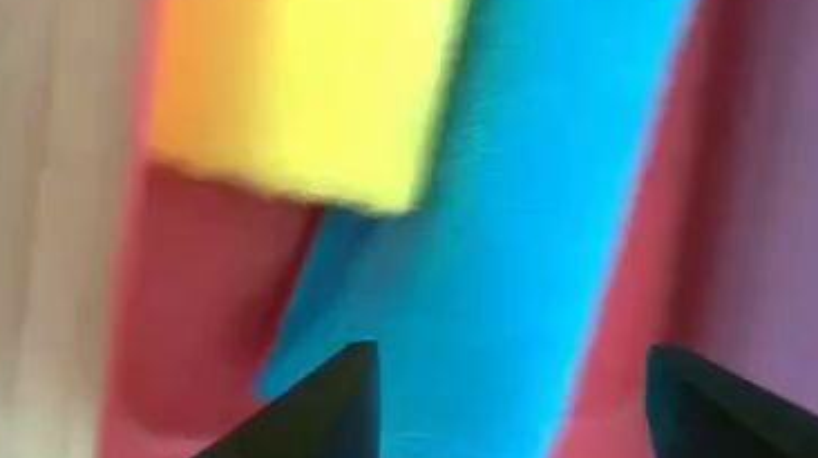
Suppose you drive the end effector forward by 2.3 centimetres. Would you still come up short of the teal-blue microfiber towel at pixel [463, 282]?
yes

